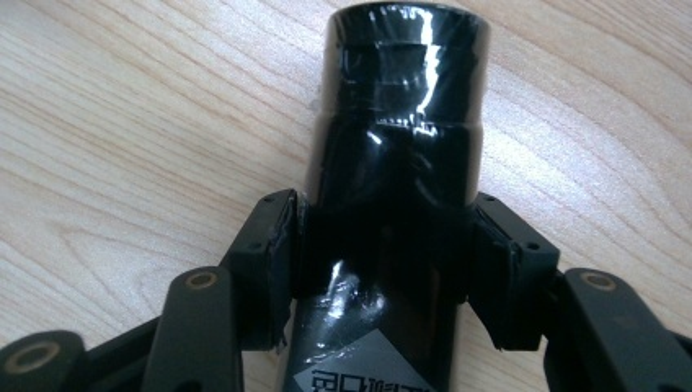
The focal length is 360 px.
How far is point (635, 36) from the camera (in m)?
0.105
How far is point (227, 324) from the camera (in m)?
0.057
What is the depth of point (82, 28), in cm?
10.7
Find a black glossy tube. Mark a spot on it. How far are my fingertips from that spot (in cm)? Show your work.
Where the fingertips would meet: pixel (373, 216), depth ~ 11.2 cm
Black glossy tube: pixel (392, 175), depth ~ 7.1 cm
Ahead = object depth - fingertip depth = 7.1 - 11.2 = -4.1 cm
Right of the fingertips ~ 0.1 cm
Down from the fingertips ~ -1.1 cm
Distance = sqrt(ahead**2 + right**2 + down**2) = sqrt((-4.1)**2 + 0.1**2 + (-1.1)**2) = 4.2 cm
